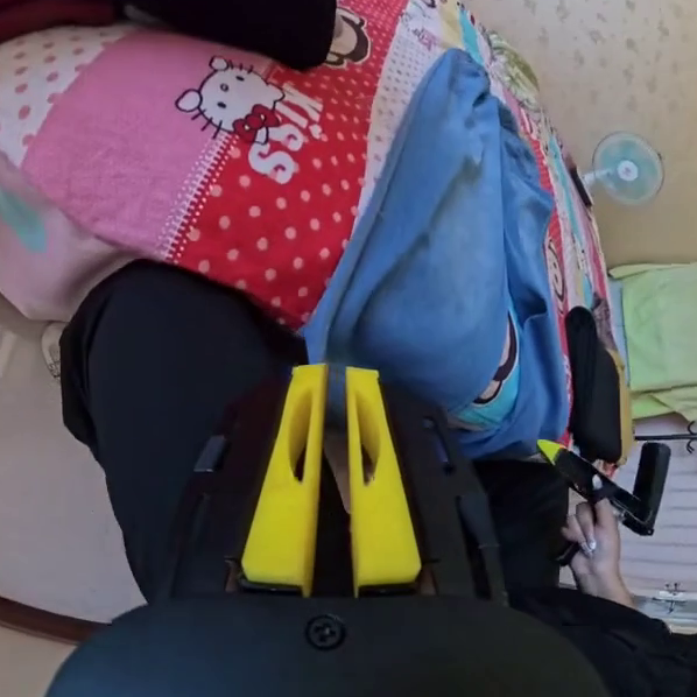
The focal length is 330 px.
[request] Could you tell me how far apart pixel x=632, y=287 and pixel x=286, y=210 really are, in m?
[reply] They're about 2.882 m apart.
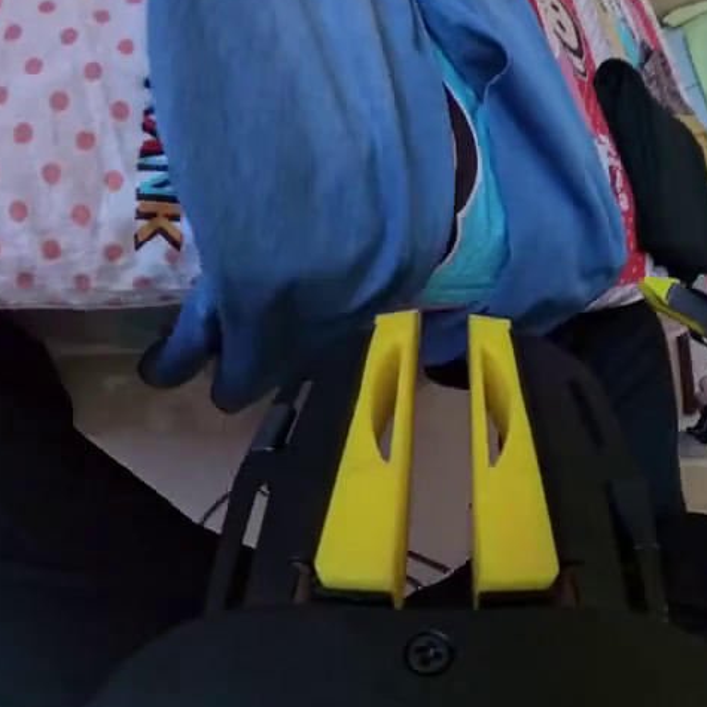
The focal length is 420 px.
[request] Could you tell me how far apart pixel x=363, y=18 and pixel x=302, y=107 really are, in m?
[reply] They're about 0.086 m apart.
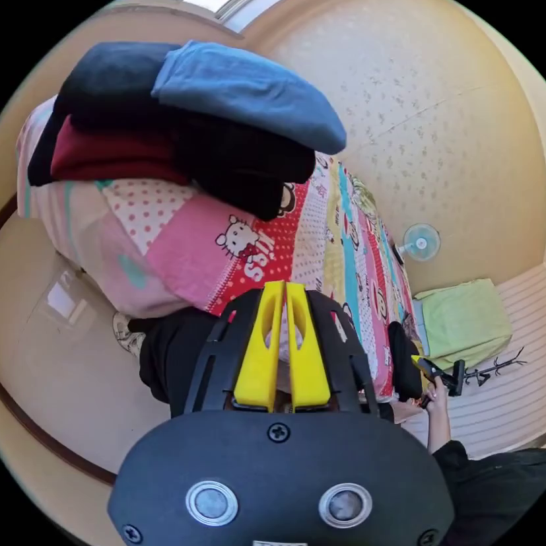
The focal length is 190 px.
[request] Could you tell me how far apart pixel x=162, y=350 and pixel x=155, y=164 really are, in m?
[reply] They're about 0.323 m apart.
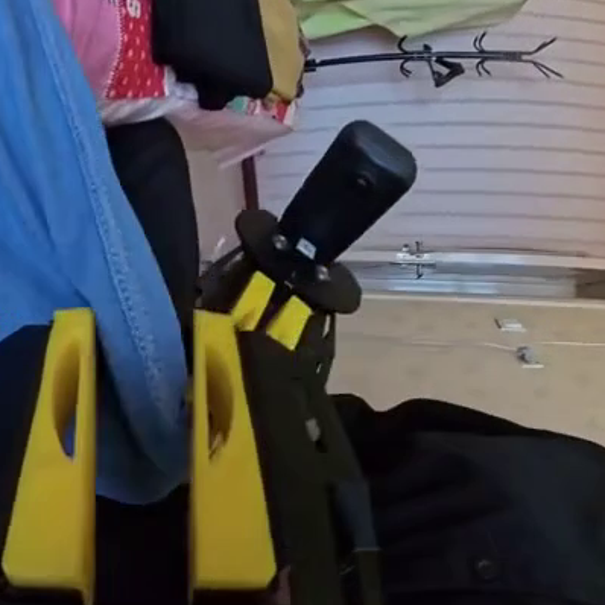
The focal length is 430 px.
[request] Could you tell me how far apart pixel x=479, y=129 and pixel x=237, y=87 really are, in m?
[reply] They're about 2.274 m apart.
